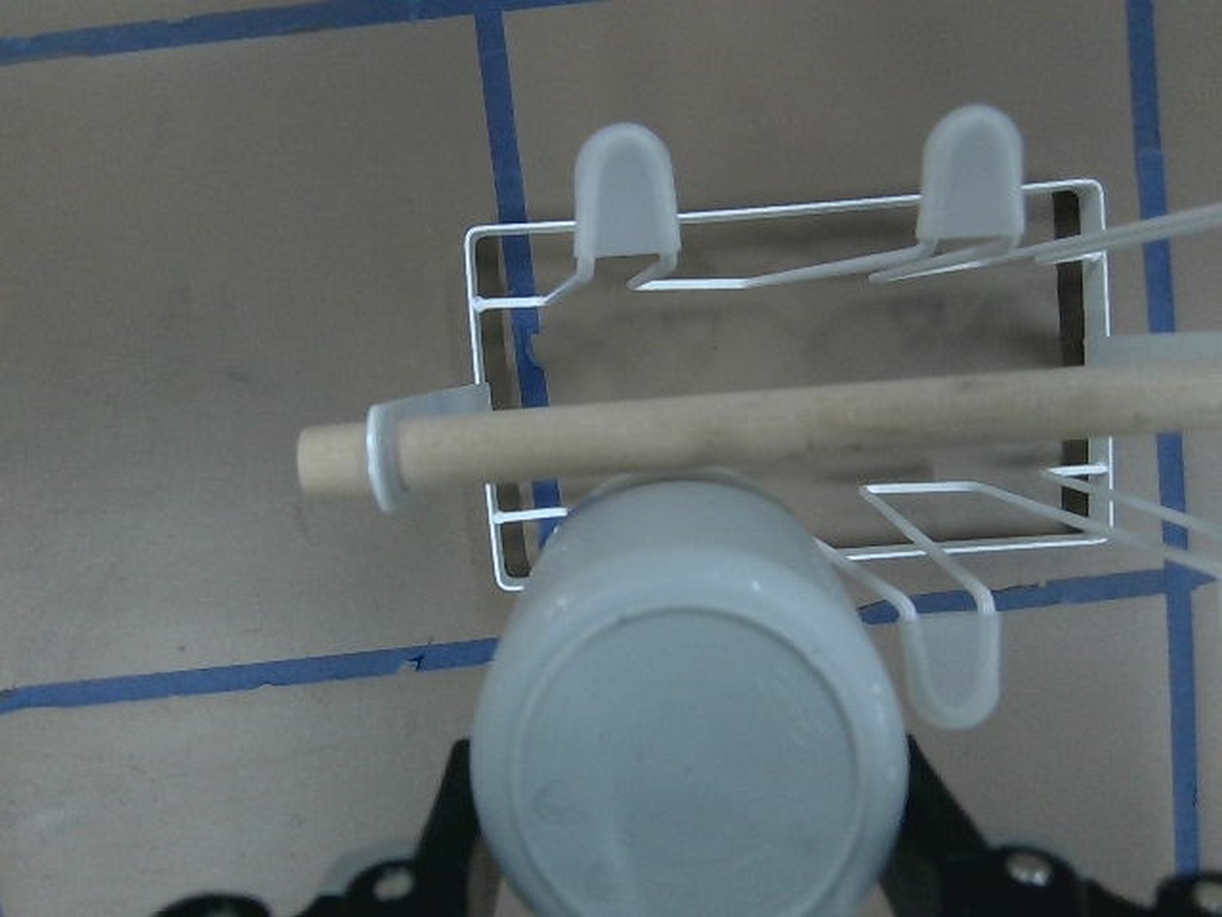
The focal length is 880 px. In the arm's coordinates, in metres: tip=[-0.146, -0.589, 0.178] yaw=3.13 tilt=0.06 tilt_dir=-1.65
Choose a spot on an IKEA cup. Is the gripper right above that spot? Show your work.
IKEA cup: at (688, 709)
Where the gripper would land: (681, 785)
Gap right in the image ≈ 0.000 m
Gap up in the image ≈ 0.021 m
Image right, in the arm's axes = (cos(yaw), sin(yaw)) = (cos(3.13), sin(3.13)) = (-1.000, 0.012)
Image up, in the arm's axes = (-sin(yaw), cos(yaw)) = (-0.012, -1.000)
Move = gap right × image right + gap up × image up = 0.000 × (-1.000, 0.012) + 0.021 × (-0.012, -1.000) = (0.000, -0.021) m
Target = tip + move = (-0.146, -0.589) + (0.000, -0.021) = (-0.146, -0.610) m
Distance to move = √(0.000² + (-0.021)²) = 0.021 m
Lined up (within 0.02 m)? 0.021 ≥ 0.02, so no
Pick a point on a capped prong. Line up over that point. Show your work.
Capped prong: at (948, 669)
Where the gripper would land: (681, 785)
Gap right in the image ≈ 0.057 m
Gap up in the image ≈ 0.014 m
Image right, in the arm's axes = (cos(yaw), sin(yaw)) = (cos(3.13), sin(3.13)) = (-1.000, 0.012)
Image up, in the arm's axes = (-sin(yaw), cos(yaw)) = (-0.012, -1.000)
Move = gap right × image right + gap up × image up = 0.057 × (-1.000, 0.012) + 0.014 × (-0.012, -1.000) = (-0.057, -0.013) m
Target = tip + move = (-0.146, -0.589) + (-0.057, -0.013) = (-0.203, -0.602) m
Distance to move = √((-0.057)² + (-0.013)²) = 0.058 m
Lined up already (within 0.02 m)? 0.058 ≥ 0.02, so no
